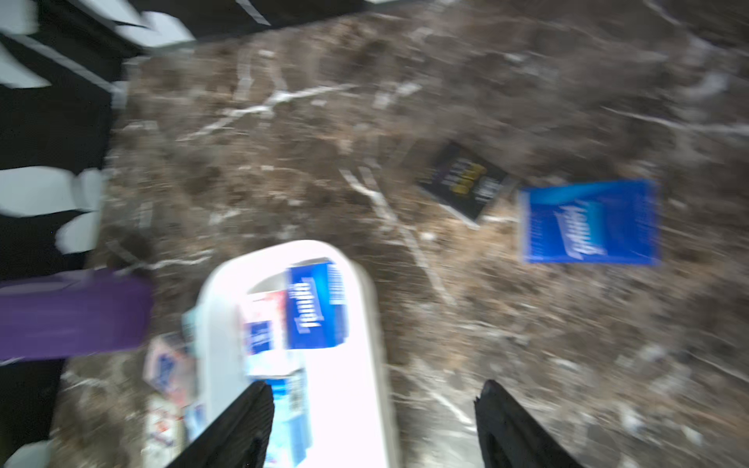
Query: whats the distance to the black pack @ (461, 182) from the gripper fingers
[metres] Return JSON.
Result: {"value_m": 0.172}
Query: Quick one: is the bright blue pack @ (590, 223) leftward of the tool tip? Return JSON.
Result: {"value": false}
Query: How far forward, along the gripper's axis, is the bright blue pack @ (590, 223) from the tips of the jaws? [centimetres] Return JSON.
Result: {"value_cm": 10.3}
